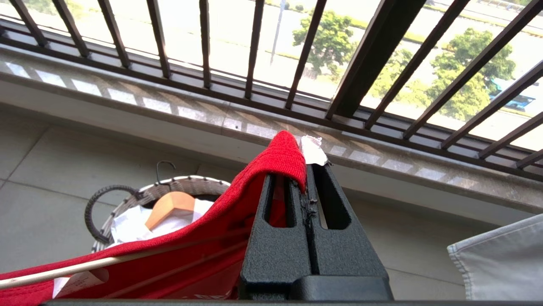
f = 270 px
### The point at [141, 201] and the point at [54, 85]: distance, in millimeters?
about 544 mm

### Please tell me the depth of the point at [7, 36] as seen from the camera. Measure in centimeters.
about 87.1 cm

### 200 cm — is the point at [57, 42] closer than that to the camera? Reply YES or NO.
YES

